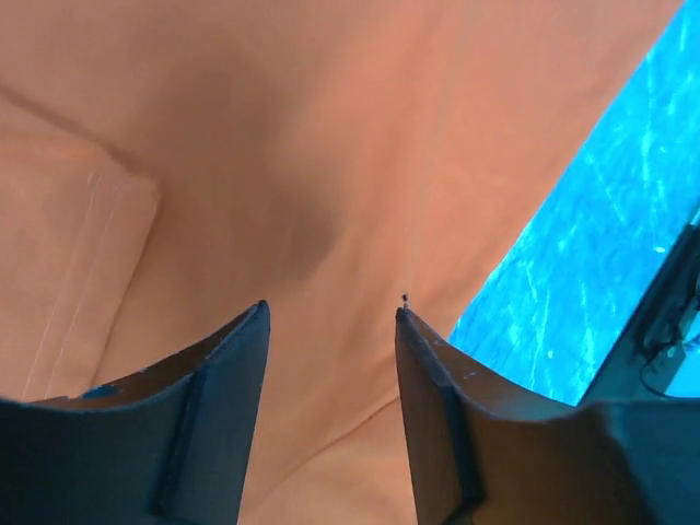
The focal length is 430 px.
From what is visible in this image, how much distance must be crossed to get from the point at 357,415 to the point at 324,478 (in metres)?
0.036

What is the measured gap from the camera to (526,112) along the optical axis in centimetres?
23.6

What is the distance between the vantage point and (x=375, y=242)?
199 millimetres

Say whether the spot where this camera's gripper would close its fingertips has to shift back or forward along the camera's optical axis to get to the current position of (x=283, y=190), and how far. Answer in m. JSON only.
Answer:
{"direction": "forward", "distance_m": 0.021}

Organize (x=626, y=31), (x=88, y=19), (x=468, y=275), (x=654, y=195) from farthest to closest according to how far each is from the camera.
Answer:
1. (x=654, y=195)
2. (x=626, y=31)
3. (x=468, y=275)
4. (x=88, y=19)

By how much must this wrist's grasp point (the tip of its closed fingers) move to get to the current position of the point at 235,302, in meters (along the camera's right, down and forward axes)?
(-0.039, -0.003, 0.021)

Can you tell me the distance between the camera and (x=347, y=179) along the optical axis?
0.605 ft

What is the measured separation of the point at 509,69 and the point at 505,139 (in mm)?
35

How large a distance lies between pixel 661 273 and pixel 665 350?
0.072 m

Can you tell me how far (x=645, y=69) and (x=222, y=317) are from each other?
0.320m

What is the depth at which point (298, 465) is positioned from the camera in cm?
20.6

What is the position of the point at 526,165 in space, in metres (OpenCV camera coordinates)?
(0.103, -0.057, 0.246)

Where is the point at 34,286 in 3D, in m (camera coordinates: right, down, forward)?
(-0.100, 0.007, 0.134)

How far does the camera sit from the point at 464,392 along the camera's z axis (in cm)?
7.7

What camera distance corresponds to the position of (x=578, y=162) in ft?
0.890

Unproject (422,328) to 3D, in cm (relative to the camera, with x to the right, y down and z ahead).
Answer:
(2.1, 1.8, 12.3)

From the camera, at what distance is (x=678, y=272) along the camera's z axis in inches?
14.66

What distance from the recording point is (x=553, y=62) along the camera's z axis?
0.239m

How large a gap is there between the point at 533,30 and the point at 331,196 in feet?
0.487

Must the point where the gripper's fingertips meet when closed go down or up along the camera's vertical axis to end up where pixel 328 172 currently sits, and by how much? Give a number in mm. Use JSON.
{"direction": "up", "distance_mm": 57}

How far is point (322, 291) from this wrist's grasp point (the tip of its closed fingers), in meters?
0.042

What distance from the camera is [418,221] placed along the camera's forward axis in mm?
210

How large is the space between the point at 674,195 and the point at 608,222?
0.098 metres

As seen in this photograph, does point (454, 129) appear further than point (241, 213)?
Yes

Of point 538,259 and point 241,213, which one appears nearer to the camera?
point 241,213

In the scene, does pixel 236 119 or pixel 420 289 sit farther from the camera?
pixel 420 289

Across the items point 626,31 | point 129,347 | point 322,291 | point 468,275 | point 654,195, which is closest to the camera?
point 129,347
